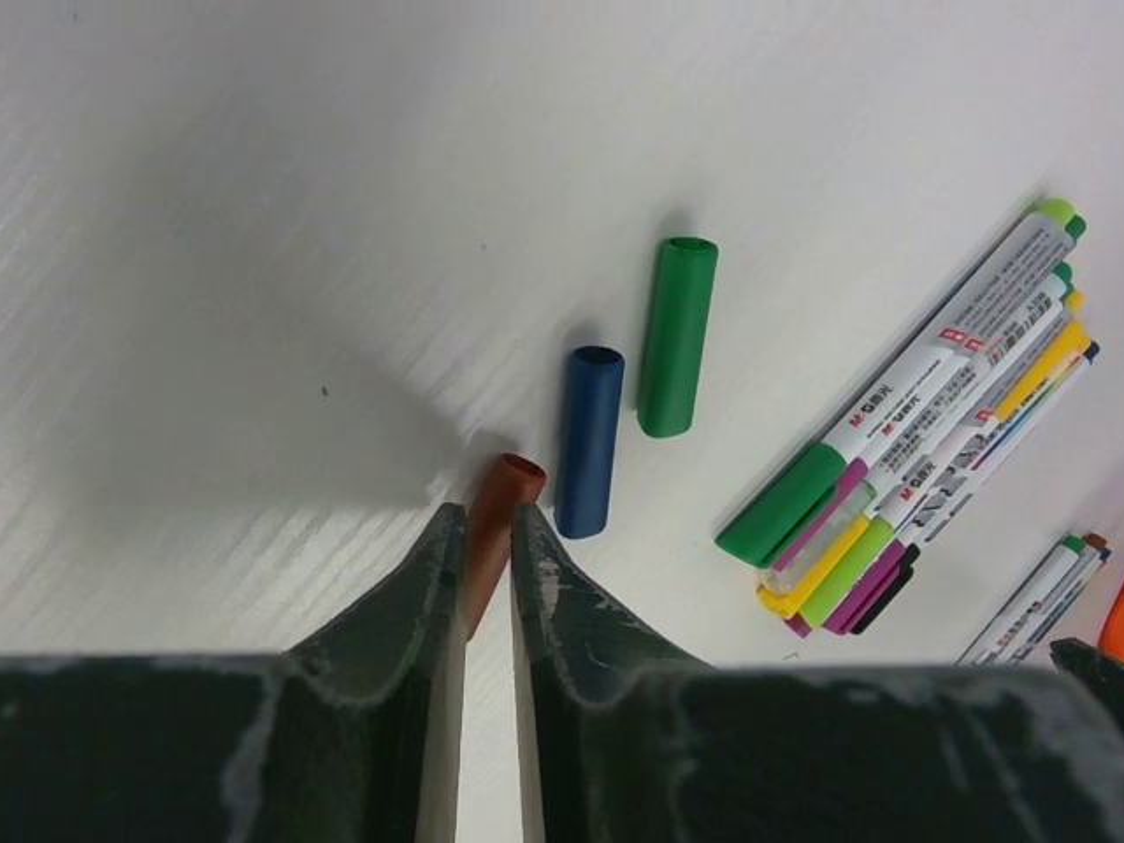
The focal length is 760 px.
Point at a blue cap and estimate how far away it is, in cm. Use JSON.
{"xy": [590, 439], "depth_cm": 15.7}
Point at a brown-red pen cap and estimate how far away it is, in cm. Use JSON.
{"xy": [504, 487], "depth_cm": 15.5}
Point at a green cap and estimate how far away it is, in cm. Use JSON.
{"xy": [677, 334], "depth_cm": 15.7}
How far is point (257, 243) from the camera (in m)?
0.113
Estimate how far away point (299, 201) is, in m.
0.113
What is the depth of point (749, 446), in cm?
20.3
